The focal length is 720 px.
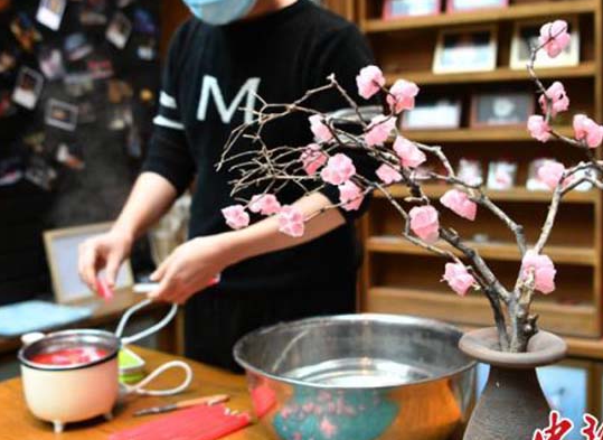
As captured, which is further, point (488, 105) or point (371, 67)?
point (488, 105)

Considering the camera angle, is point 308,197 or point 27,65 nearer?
point 308,197

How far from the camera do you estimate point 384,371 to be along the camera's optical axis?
1209 mm

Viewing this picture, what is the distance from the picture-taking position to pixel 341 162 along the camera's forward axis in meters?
0.75

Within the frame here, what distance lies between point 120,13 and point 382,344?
2670 millimetres

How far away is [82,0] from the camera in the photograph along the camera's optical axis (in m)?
3.18

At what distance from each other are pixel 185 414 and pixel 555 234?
217cm

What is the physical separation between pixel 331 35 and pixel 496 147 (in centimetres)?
176

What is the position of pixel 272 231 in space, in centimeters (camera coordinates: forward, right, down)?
(127, -5, 2)

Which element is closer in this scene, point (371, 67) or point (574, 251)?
point (371, 67)

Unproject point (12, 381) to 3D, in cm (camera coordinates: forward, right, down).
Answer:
(139, -56, 31)

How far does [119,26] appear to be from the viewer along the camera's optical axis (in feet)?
11.1

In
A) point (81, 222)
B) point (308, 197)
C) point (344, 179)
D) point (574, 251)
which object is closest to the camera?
point (344, 179)

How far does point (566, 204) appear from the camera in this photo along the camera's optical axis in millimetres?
2937

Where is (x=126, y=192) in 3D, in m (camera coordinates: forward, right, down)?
(3.47, -0.85, -0.14)

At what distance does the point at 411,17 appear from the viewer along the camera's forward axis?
9.72ft

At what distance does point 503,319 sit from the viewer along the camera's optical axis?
2.45 feet

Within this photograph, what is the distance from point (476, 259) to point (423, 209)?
7 cm

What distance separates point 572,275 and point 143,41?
223 cm

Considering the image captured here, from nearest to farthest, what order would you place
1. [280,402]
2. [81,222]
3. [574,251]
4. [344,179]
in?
1. [344,179]
2. [280,402]
3. [574,251]
4. [81,222]

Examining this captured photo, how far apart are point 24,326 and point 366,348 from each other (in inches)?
67.7

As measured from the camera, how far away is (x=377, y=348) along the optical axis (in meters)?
1.23

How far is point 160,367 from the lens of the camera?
139 cm
